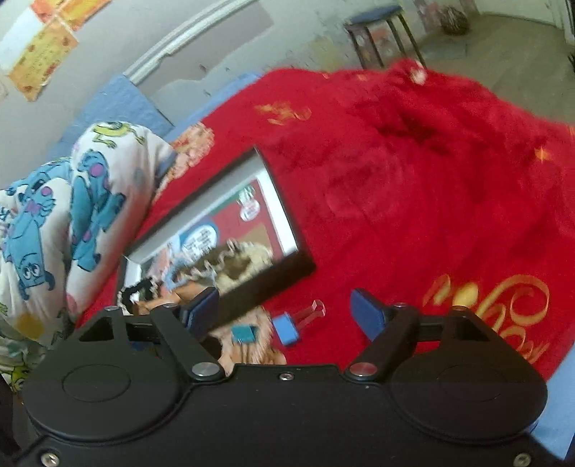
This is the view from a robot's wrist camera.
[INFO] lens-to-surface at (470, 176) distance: 19.4cm
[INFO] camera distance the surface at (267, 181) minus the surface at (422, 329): 29.2cm
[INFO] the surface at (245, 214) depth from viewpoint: 35.4cm
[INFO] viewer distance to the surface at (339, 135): 32.2cm
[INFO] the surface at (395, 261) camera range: 20.8cm
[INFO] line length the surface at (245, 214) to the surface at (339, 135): 16.0cm
